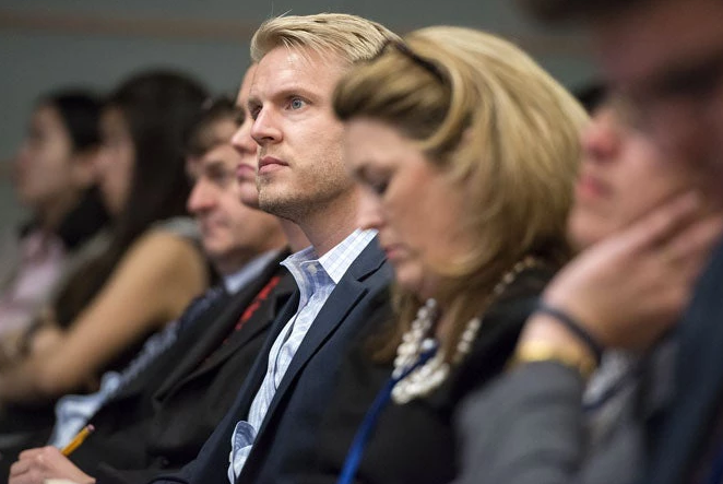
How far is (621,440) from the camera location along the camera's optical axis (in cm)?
249

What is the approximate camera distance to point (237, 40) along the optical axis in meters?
11.1

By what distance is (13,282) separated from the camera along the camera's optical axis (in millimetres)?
9453

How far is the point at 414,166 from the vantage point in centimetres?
316

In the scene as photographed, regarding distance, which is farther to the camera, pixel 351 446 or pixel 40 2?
pixel 40 2

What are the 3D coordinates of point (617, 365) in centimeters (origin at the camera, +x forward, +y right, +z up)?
(268, 27, -13)

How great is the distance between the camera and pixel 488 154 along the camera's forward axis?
3.07 metres

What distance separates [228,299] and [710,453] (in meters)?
3.78

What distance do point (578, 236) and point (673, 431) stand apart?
0.48 m

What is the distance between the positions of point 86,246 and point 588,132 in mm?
5944

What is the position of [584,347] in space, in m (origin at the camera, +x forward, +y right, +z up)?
(2.58, 0.23, -0.11)

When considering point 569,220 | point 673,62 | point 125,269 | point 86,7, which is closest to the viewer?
point 673,62

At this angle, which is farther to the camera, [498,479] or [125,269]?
[125,269]

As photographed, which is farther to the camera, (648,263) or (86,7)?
(86,7)

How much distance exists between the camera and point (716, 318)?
227cm

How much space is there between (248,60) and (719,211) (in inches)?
323

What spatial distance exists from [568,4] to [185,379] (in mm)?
2999

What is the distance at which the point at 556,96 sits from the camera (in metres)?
3.20

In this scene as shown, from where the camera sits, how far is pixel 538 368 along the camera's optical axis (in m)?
2.55

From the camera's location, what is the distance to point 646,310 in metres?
2.55

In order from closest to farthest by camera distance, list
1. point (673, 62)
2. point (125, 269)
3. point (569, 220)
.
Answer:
point (673, 62)
point (569, 220)
point (125, 269)

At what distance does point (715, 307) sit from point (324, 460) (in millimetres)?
1200

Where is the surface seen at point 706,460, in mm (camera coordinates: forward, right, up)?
(2272, 311, -197)
